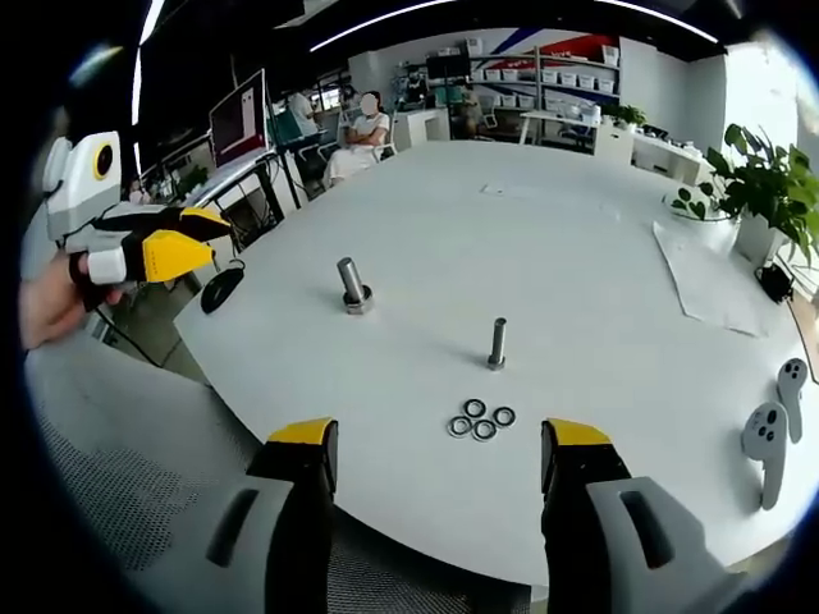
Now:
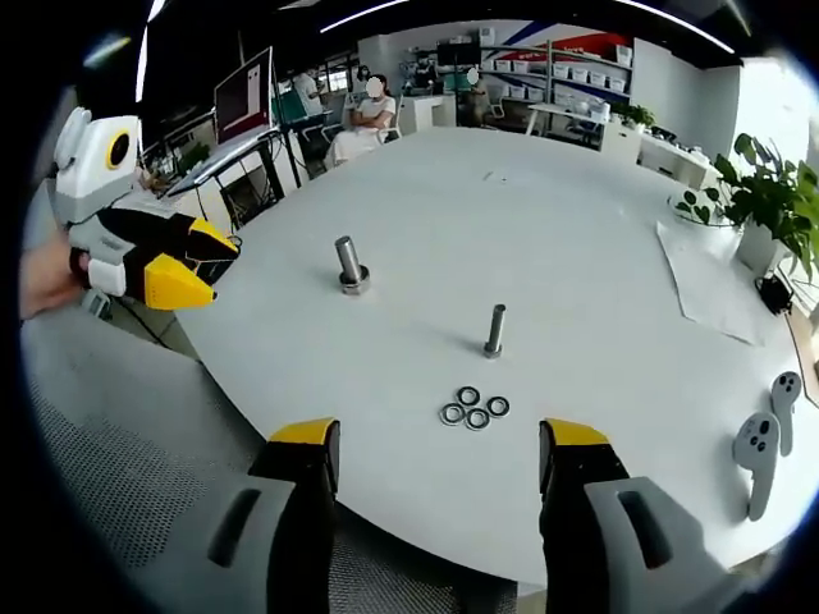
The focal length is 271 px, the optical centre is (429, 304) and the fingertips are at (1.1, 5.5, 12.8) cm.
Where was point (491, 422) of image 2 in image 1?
[497, 432]
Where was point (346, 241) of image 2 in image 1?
[347, 262]
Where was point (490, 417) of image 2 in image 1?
[497, 428]
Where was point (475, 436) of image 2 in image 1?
[482, 447]
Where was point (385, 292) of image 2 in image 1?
[388, 310]
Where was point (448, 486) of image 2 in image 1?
[457, 497]
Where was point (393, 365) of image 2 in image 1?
[399, 381]
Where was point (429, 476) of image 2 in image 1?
[438, 487]
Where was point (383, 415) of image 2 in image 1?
[390, 430]
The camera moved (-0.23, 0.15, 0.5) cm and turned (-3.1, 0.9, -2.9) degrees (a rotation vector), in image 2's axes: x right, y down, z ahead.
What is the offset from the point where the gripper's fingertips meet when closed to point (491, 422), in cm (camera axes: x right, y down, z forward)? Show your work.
In image 1: (497, 432)
Lens distortion: small
Corrected for the turn = (497, 432) rotated by (3.1, -0.9, 2.9) degrees = (485, 417)
Disparity in x = 485 - 491 = -6 px, too small to triangulate
Depth by eye ≈ 19.6 cm
Right of the camera ≈ 4.9 cm
Down from the camera ≈ 9.4 cm
Offset = (right, down, depth) - fingertips = (4.9, 9.4, 19.6) - (1.1, 5.5, 12.8) = (3.8, 3.9, 6.8) cm
Between the fingers? no
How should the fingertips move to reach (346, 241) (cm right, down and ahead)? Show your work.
In image 1: (347, 262)
Lens distortion: small
Corrected for the turn = (347, 262) rotated by (3.1, -0.9, 2.9) degrees = (344, 242)
Disparity in x = 344 - 346 = -2 px, too small to triangulate
Depth by eye ≈ 26.5 cm
Right of the camera ≈ -8.6 cm
Down from the camera ≈ -6.5 cm
Offset = (right, down, depth) - fingertips = (-8.6, -6.5, 26.5) - (1.1, 5.5, 12.8) = (-9.7, -12.0, 13.7) cm
Between the fingers? no
